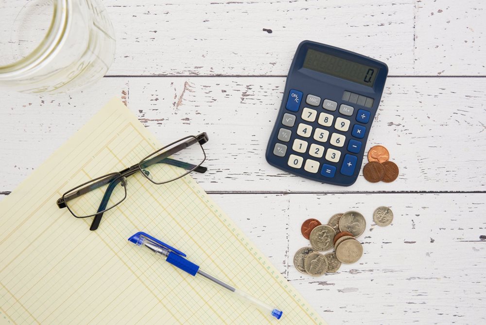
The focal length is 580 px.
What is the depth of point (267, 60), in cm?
52.2
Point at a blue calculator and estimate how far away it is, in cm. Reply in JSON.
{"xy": [326, 113], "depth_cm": 50.9}
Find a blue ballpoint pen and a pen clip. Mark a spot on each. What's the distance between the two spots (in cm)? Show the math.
Blue ballpoint pen: at (195, 269), depth ≈ 50.5 cm
Pen clip: at (152, 241), depth ≈ 51.0 cm
Offset across the image ≈ 4.5 cm
Depth offset = 51.0 − 50.5 = 0.5 cm
Total distance = √(offset across the image² + depth offset²) = √(4.5² + 0.5²) = 4.5 cm
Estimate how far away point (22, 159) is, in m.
0.522
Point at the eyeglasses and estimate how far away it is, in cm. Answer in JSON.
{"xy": [148, 167], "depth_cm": 51.6}
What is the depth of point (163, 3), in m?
0.521
